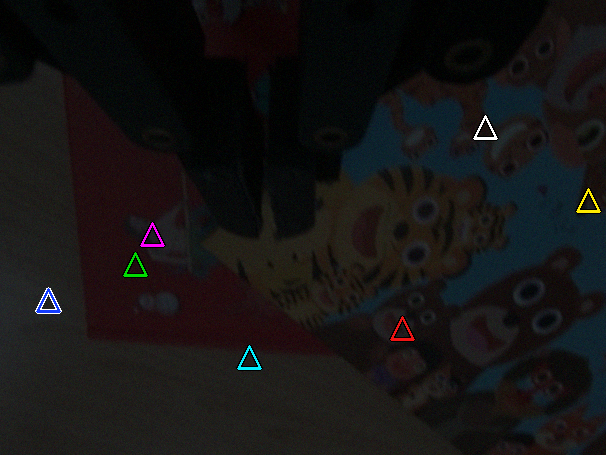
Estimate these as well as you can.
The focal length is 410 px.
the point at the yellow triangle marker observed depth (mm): 116
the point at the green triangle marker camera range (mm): 134
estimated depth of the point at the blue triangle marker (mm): 151
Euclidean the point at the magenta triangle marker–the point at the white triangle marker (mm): 99
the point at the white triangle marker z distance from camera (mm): 97
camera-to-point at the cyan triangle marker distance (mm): 174
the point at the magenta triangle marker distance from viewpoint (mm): 129
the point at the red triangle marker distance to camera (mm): 145
